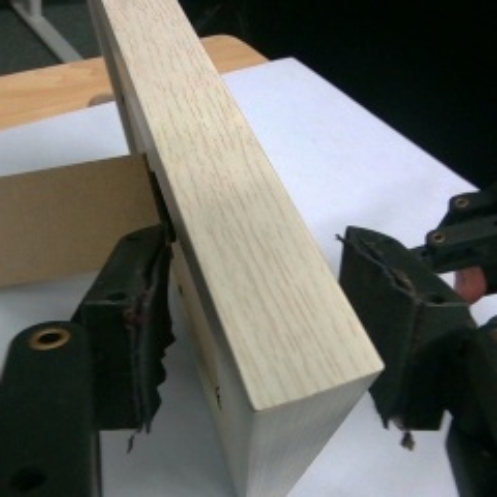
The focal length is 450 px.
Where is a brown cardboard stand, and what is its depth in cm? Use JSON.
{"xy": [23, 222], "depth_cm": 23.7}
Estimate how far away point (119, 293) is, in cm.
7.8
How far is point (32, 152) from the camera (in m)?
0.348
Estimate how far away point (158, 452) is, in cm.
23.1
